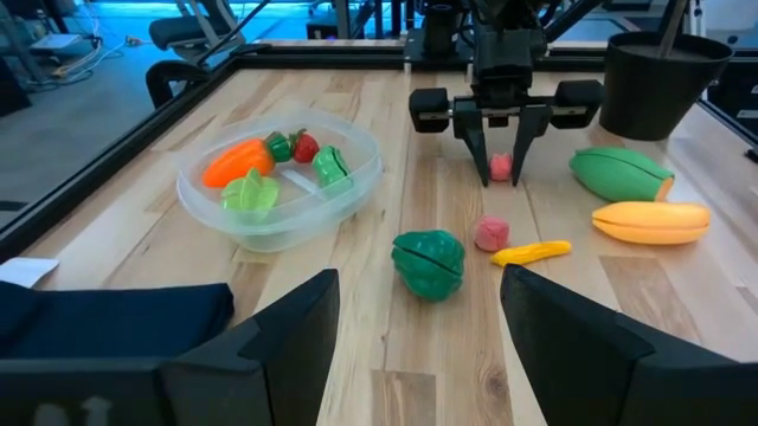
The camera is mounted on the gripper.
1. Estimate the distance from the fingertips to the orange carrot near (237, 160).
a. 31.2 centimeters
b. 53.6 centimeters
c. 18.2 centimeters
a.
